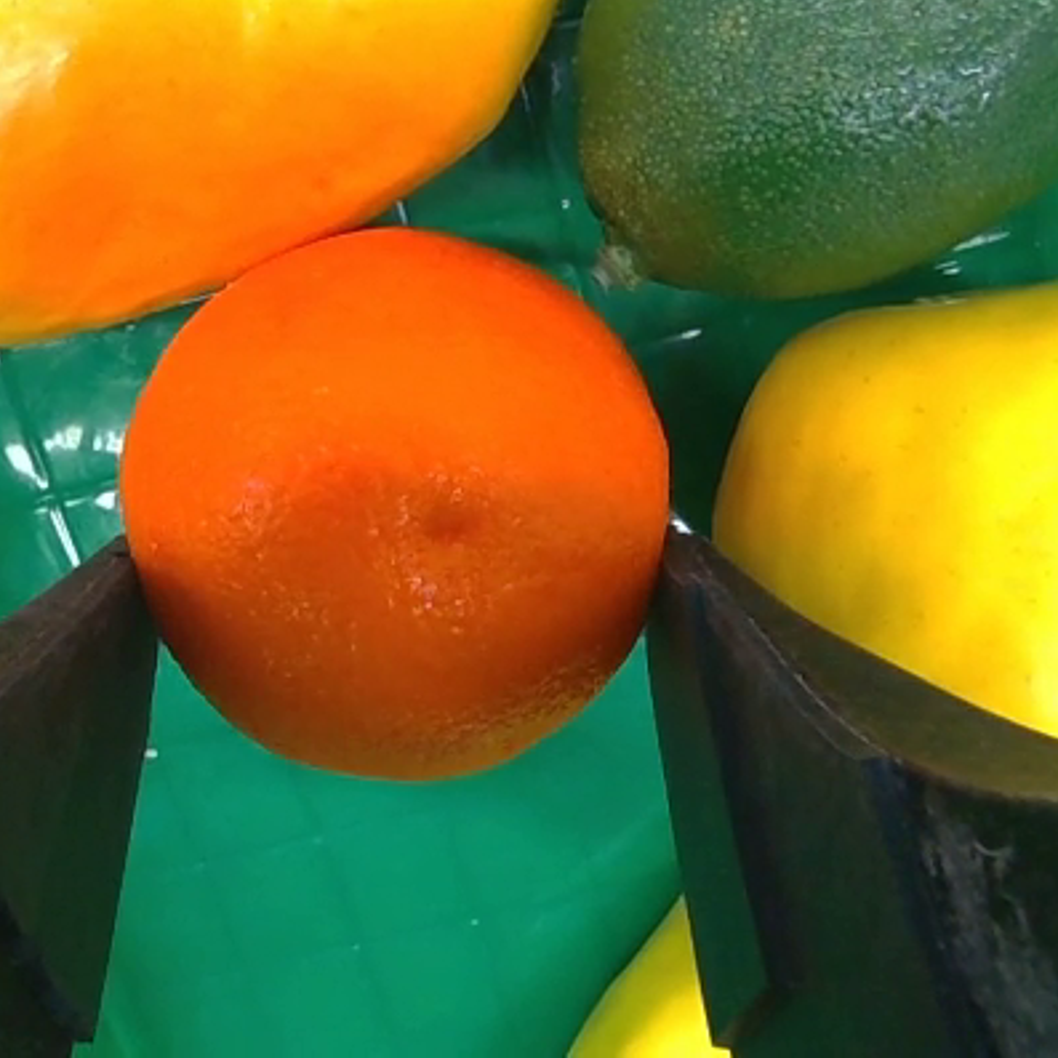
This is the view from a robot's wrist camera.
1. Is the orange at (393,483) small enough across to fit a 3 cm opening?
No
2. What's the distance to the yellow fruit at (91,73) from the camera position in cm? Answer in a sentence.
Looking through the camera, the yellow fruit at (91,73) is about 11.8 cm away.
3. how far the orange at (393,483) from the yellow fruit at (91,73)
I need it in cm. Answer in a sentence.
distance from the orange at (393,483) to the yellow fruit at (91,73) is roughly 5.8 cm
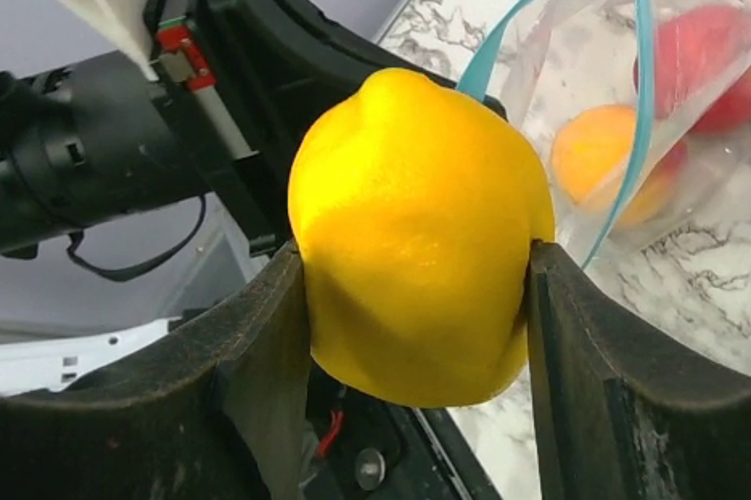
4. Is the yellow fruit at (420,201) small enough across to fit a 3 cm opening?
No
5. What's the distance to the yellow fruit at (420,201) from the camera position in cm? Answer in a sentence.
Looking through the camera, the yellow fruit at (420,201) is about 12.1 cm away.
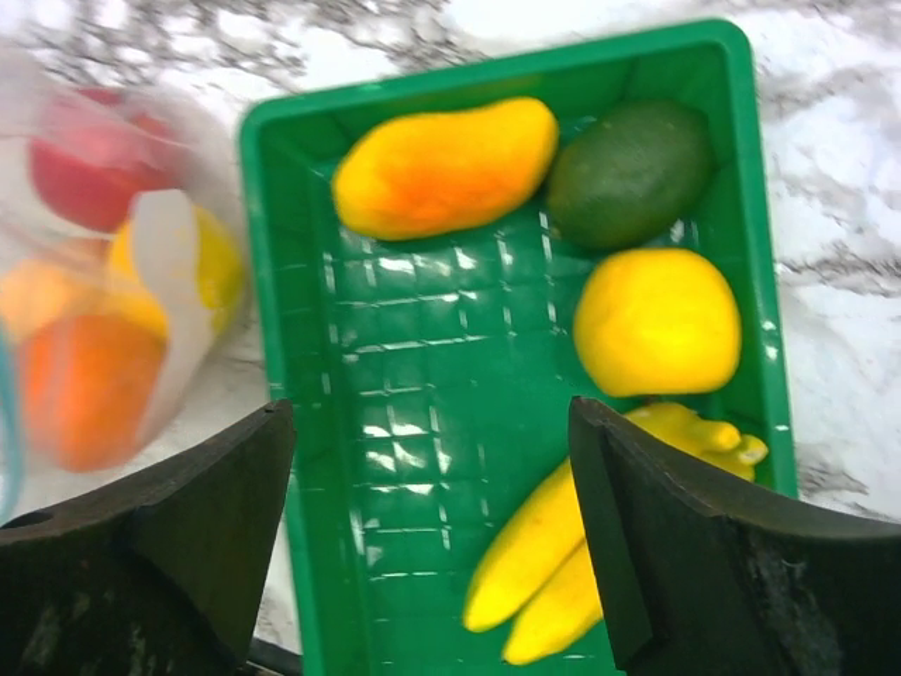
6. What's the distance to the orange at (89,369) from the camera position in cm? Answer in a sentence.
Looking through the camera, the orange at (89,369) is about 24.5 cm away.
